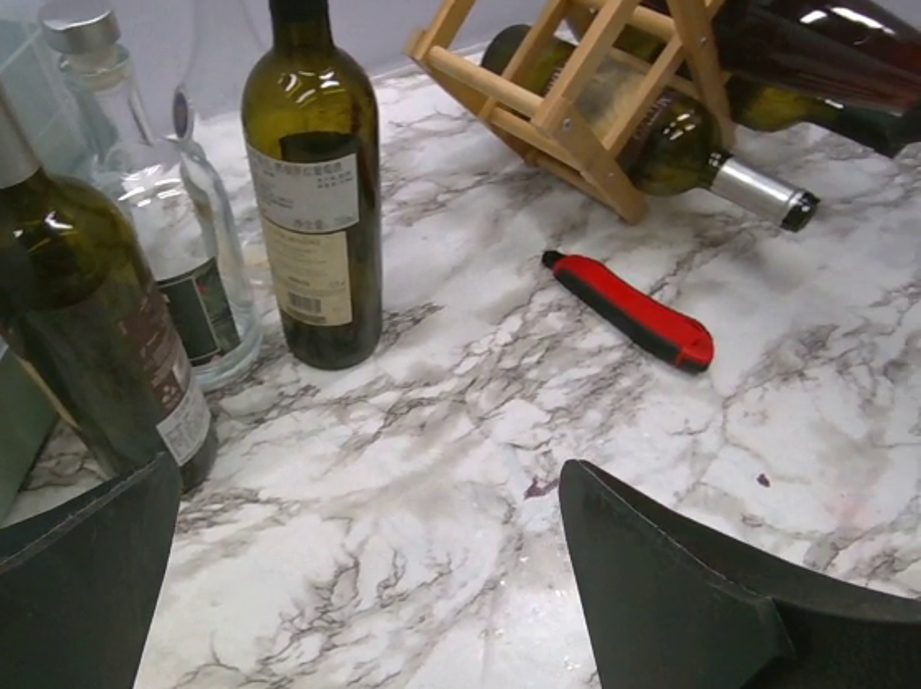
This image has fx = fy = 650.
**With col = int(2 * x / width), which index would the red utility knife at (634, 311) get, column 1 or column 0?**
column 1

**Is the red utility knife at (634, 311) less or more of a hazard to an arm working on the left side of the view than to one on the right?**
less

